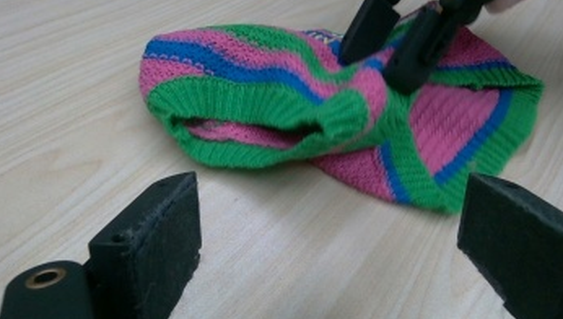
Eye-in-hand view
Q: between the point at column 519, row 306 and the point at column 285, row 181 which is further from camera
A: The point at column 285, row 181
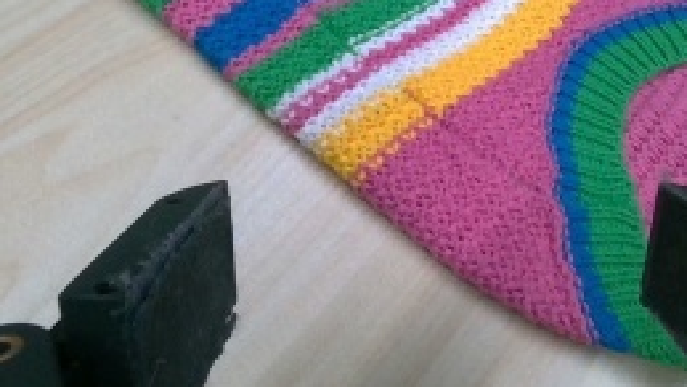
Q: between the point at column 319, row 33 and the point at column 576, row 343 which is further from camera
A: The point at column 319, row 33
